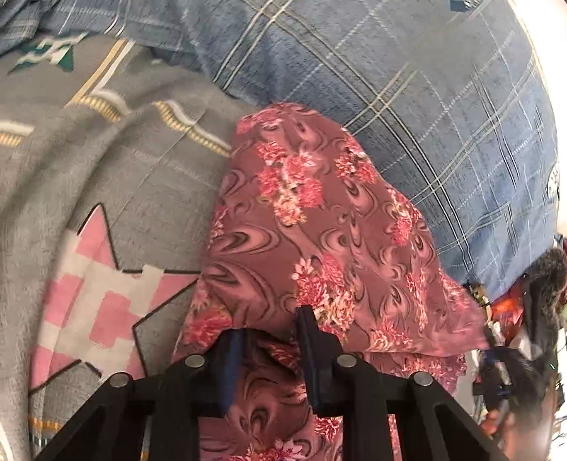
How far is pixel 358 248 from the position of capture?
166 millimetres

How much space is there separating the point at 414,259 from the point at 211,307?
0.605ft

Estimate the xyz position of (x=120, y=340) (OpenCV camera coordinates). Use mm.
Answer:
(-70, 46, 86)

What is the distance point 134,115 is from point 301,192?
0.118 meters

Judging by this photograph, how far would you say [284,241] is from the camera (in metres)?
0.131

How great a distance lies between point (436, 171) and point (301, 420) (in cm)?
35.4

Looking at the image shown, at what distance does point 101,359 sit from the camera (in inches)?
3.02

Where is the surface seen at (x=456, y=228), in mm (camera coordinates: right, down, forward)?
(317, -9, 390)

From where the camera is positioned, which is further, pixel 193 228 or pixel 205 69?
pixel 205 69

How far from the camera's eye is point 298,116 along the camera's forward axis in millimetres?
194

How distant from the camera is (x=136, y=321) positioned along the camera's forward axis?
0.094 metres

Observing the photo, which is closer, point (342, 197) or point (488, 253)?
point (342, 197)

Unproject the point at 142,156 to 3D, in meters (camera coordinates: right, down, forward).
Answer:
(-0.079, -0.044, 0.125)

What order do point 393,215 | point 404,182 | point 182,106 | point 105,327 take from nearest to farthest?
point 105,327
point 182,106
point 393,215
point 404,182

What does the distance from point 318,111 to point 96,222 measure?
248 millimetres

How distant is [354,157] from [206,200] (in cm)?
12.6

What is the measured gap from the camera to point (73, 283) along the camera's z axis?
80 millimetres

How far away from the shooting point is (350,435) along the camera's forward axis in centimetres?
4.6

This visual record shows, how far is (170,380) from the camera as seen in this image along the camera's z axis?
62 millimetres

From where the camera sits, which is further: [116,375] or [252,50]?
[252,50]

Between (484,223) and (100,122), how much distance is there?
572 mm

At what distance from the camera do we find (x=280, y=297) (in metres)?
0.113

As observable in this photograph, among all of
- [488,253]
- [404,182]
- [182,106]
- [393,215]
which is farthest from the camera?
[488,253]
